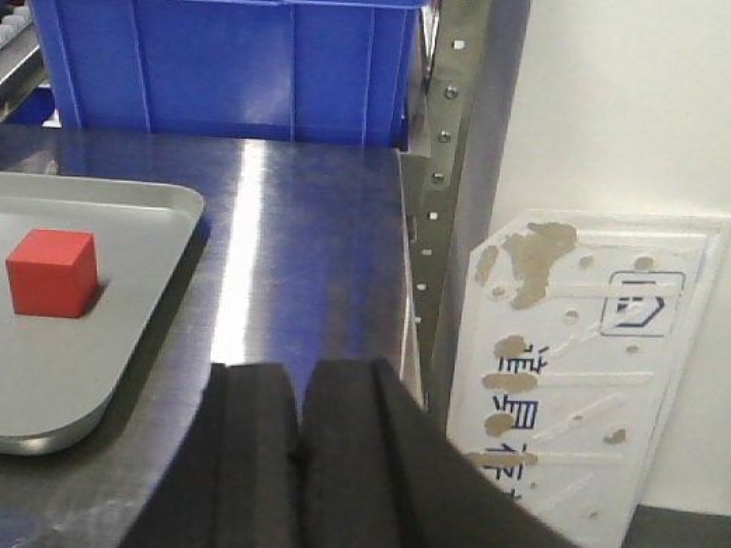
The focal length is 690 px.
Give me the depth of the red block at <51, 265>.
about 14.4 inches
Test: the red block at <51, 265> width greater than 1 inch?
yes
